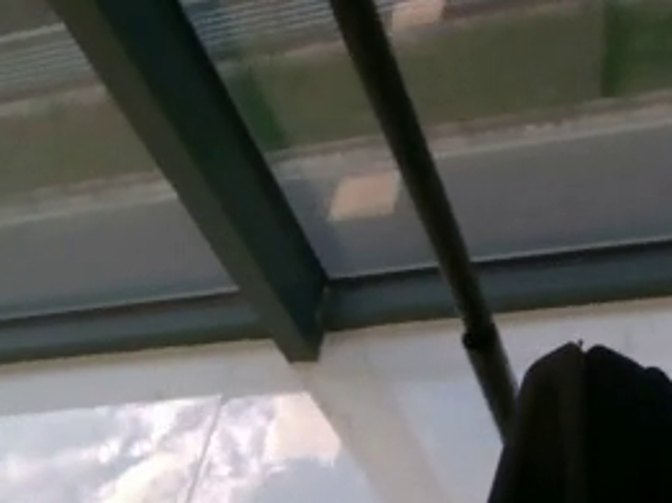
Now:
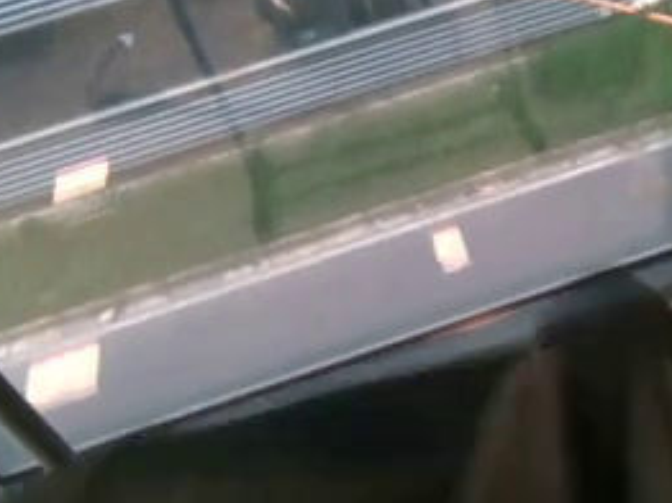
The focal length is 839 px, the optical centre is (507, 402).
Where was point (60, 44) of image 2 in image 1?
out of view
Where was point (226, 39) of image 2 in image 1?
out of view
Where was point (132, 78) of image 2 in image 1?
out of view
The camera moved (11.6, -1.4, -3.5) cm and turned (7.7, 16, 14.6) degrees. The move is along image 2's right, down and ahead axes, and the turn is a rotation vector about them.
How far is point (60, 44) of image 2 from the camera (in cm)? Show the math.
Match in image 1: out of view, so can't triangulate
Estimated depth ~ 109.6 cm
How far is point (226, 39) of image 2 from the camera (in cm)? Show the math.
Match in image 1: out of view, so can't triangulate
Estimated depth ~ 116.1 cm
